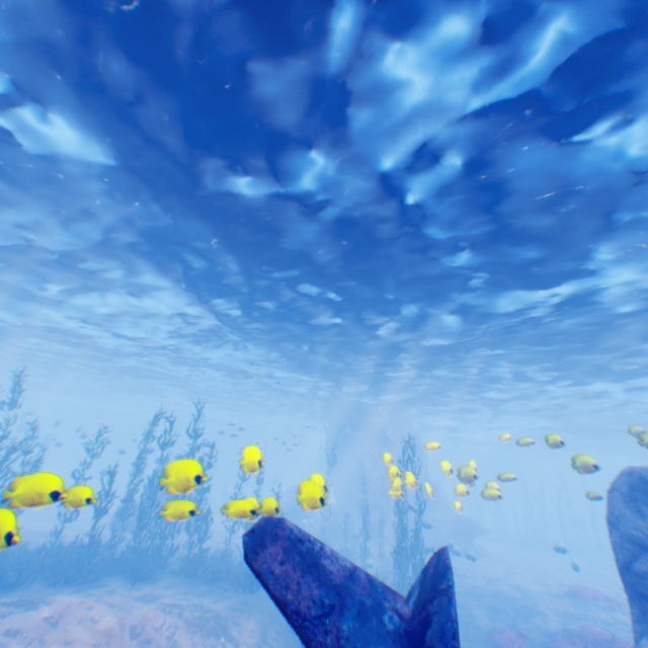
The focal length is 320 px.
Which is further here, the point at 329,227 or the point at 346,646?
the point at 329,227

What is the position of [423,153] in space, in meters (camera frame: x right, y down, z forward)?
(2.53, -4.32, 8.20)

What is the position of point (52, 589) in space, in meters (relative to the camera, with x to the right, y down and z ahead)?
(-10.44, 10.20, 12.44)

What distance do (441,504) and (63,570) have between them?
31193 mm

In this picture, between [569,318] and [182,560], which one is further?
[182,560]

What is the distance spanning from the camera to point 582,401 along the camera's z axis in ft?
87.1

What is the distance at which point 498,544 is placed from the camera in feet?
121

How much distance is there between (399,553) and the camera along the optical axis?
53.0 ft

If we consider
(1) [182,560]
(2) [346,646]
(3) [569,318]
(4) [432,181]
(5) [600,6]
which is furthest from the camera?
(1) [182,560]

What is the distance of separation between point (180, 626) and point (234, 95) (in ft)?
51.7

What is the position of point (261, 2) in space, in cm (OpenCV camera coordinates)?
(-113, -583, 587)

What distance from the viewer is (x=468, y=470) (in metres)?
11.0

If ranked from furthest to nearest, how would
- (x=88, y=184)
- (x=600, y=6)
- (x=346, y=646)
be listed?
(x=88, y=184)
(x=600, y=6)
(x=346, y=646)

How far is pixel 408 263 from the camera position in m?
12.4

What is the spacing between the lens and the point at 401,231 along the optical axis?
10.8 meters

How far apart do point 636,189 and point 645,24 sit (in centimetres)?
426

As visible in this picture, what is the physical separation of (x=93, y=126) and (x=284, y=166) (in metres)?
5.01

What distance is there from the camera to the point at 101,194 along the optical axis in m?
10.8

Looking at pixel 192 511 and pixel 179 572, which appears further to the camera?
pixel 179 572

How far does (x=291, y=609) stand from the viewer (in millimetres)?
3730

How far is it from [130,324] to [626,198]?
24777mm

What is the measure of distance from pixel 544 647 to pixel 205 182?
23084mm

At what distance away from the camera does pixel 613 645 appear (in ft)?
42.8
